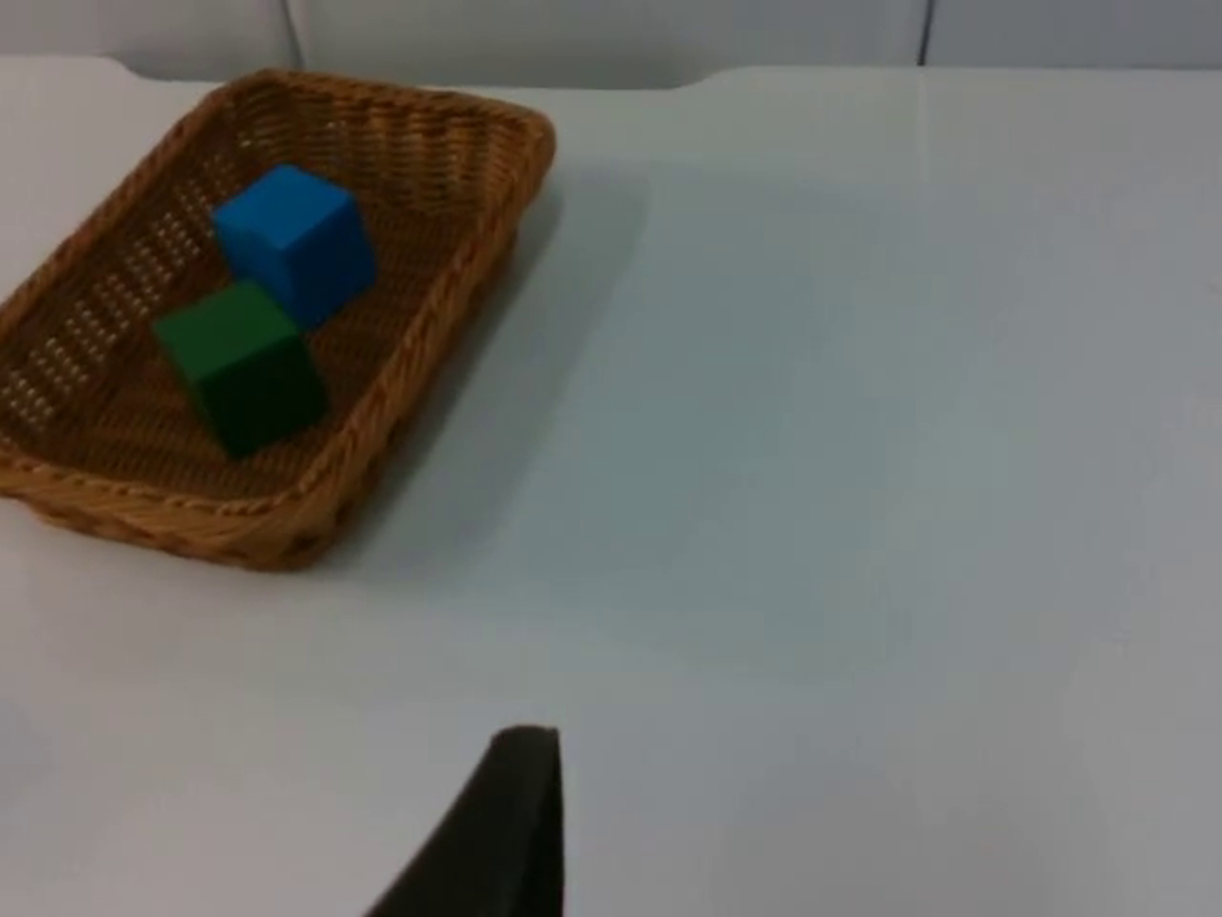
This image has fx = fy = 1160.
What is the depth value of the basket located at (107, 449)? around 53.0cm
please estimate depth for the green cube located at (239, 354) around 49.0cm
Not the length, the width: how wide is the green cube located at (239, 354)? around 5.0cm
